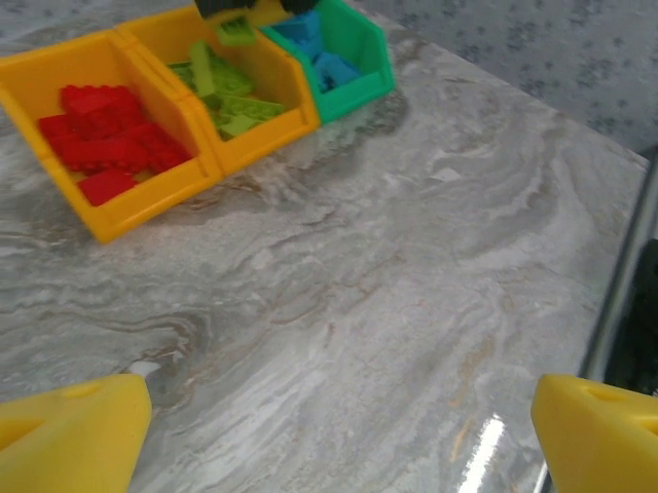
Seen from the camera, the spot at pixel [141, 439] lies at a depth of 3.6 in.
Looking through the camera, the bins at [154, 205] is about 13.5 in away.
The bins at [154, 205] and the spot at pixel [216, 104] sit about 6.0 in from each other.
